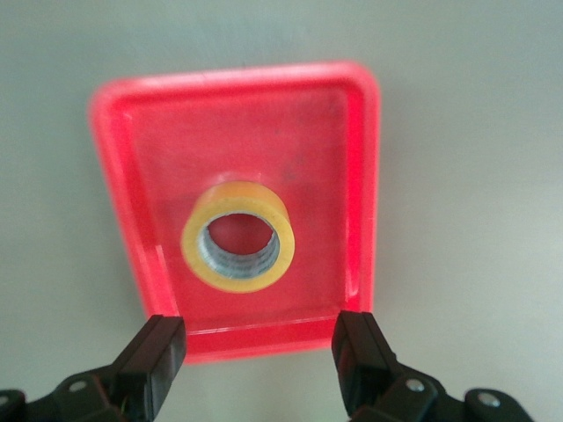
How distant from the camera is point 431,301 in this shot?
45.5 cm

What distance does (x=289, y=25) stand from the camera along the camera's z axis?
31.1cm

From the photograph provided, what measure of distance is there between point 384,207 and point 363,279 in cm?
8.8

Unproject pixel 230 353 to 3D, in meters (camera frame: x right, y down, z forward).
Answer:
(-0.066, 0.178, 0.427)

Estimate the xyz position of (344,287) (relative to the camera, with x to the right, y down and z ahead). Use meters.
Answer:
(0.077, 0.096, 0.433)

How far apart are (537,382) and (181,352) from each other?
63.0 cm

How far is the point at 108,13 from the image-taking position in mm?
295

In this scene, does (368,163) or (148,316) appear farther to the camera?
(148,316)

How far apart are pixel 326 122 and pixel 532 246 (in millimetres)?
318

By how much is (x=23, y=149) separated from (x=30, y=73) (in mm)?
74

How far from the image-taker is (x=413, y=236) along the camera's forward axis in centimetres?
41.2

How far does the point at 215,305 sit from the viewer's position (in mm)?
429

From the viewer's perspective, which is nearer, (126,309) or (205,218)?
(205,218)

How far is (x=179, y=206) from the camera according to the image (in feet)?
1.217

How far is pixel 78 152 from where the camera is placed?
34.0cm

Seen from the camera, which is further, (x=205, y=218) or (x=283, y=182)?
(x=283, y=182)

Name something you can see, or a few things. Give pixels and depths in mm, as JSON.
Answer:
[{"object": "tape", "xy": [254, 195], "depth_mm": 334}, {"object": "red tray", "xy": [263, 131], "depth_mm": 346}]

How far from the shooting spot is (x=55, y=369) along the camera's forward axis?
0.449 meters
